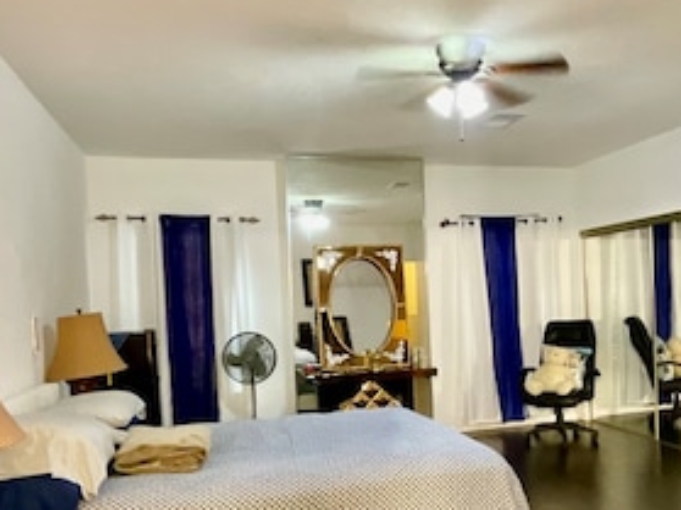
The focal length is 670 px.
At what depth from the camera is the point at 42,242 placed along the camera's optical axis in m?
3.91

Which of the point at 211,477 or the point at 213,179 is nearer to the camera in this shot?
the point at 211,477

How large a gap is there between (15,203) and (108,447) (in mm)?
1443

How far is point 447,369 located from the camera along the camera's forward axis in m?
5.96

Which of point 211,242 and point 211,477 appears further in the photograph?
point 211,242

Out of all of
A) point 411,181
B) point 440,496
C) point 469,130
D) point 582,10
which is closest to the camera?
point 440,496

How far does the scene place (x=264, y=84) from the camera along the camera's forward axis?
3.81 metres

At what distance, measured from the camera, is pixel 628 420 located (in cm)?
607

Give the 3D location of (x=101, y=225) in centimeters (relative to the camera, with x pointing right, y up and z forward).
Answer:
(-183, 20, 551)

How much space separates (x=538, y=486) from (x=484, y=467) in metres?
1.99

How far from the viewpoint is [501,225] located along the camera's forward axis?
619cm

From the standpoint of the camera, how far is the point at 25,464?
7.19ft

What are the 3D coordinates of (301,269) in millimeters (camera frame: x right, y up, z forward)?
(-299, -146, 5652)

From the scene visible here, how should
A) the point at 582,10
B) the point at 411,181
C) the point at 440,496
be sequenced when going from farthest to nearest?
the point at 411,181 → the point at 582,10 → the point at 440,496

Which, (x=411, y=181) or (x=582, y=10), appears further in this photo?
(x=411, y=181)

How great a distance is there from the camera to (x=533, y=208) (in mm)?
6339

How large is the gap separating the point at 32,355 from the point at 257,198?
268 centimetres

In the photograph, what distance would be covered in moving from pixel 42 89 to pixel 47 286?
3.48ft

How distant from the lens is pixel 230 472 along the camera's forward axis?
2.53m

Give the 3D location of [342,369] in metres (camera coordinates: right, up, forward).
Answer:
(0.04, -0.98, 5.60)

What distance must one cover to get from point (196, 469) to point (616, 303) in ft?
15.8

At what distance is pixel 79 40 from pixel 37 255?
3.90ft

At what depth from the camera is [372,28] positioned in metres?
3.05
